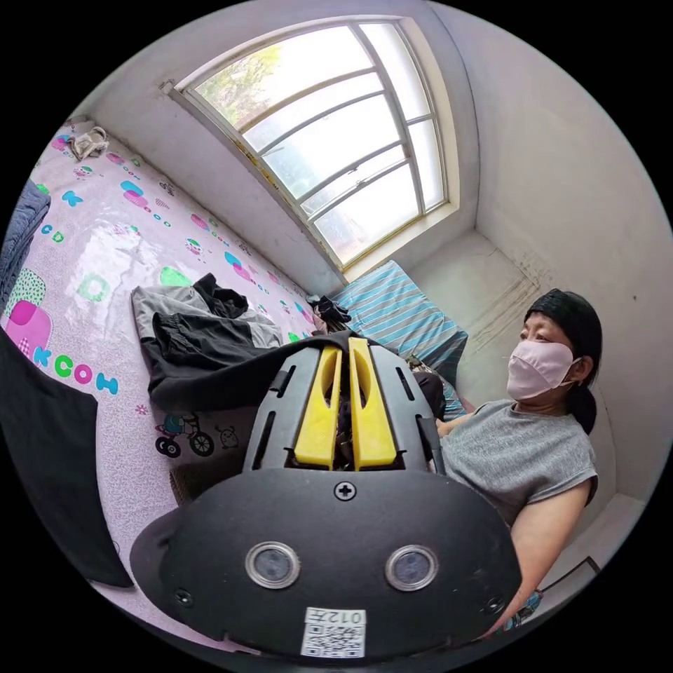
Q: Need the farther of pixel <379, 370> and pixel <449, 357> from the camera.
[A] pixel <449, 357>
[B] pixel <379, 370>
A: [A] pixel <449, 357>
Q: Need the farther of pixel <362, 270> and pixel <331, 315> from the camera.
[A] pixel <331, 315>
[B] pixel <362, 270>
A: [B] pixel <362, 270>
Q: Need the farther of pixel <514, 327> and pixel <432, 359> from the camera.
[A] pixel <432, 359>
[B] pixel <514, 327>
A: [B] pixel <514, 327>
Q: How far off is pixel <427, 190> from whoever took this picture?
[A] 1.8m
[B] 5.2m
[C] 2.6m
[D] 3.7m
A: [A] 1.8m
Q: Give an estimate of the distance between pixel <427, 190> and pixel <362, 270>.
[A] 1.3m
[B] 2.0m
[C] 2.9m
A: [A] 1.3m
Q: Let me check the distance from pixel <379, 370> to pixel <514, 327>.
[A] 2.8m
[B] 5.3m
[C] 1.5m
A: [A] 2.8m
